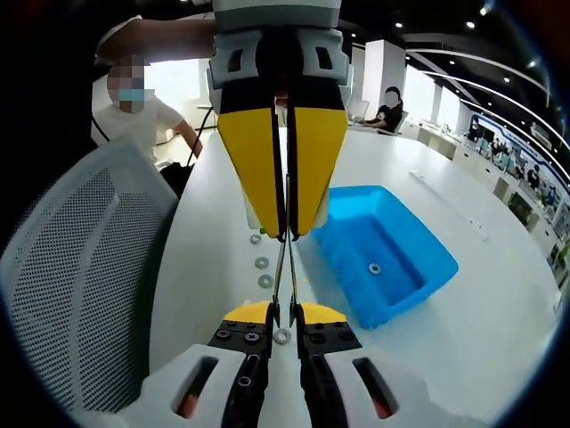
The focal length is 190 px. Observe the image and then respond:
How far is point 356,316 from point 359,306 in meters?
0.02

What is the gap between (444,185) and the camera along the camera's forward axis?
1.356ft

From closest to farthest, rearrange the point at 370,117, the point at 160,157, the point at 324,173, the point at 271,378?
the point at 324,173, the point at 271,378, the point at 160,157, the point at 370,117

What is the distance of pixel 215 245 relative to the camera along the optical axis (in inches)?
8.66

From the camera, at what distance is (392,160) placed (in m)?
0.51

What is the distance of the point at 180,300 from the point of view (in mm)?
156

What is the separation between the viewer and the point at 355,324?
148 mm

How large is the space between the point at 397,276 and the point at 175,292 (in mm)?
249

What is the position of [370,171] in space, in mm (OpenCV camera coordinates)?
(202, -113, 420)

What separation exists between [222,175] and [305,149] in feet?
1.14

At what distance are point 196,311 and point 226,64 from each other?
0.19 metres

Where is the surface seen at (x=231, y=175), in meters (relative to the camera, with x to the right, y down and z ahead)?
(-0.117, -0.089, 0.372)

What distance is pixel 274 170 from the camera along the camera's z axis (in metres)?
0.06

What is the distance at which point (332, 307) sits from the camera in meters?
0.16

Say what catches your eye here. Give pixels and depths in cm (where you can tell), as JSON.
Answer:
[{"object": "tweezers", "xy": [280, 258]}, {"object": "lone washer", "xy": [374, 268], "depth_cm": 19.6}, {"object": "blue container", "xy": [401, 295], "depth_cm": 16.7}]

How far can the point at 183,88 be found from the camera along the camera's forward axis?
276.9 cm

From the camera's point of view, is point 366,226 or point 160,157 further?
point 160,157

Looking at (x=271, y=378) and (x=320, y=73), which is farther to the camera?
(x=271, y=378)
